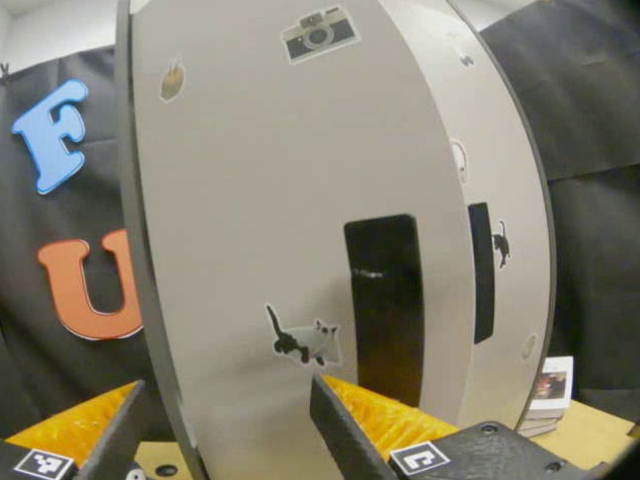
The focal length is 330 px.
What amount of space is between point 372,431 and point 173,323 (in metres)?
0.22

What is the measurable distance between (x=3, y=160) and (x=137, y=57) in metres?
0.73

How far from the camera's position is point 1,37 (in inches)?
26.51

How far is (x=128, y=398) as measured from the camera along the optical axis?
9.6cm

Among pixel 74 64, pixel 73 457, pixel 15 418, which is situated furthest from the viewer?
pixel 74 64

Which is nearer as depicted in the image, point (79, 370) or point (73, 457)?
point (73, 457)

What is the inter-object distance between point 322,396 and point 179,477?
0.76 metres

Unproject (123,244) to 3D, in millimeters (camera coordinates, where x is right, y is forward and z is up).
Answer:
(-485, 697, -13)

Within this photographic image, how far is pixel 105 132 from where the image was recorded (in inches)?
26.37

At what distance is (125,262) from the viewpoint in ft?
2.29

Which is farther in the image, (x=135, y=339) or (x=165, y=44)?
(x=135, y=339)

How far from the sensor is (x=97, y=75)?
64.5 centimetres

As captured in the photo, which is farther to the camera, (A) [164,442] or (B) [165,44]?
(A) [164,442]

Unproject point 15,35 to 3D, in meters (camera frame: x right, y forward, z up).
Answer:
(-1.284, 0.678, 1.135)

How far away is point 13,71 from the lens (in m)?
0.53

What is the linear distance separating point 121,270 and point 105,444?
2.522 ft

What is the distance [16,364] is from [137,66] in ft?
3.15

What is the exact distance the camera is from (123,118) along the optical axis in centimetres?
25.0

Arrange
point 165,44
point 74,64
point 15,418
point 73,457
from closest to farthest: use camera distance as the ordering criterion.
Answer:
point 73,457
point 165,44
point 15,418
point 74,64

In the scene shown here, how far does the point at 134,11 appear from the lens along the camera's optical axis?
0.25 meters

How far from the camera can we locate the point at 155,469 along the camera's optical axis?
55.3 centimetres

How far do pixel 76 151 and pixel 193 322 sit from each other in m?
0.75

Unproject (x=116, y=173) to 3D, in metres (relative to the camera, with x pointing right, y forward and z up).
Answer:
(-0.506, 0.689, 0.198)
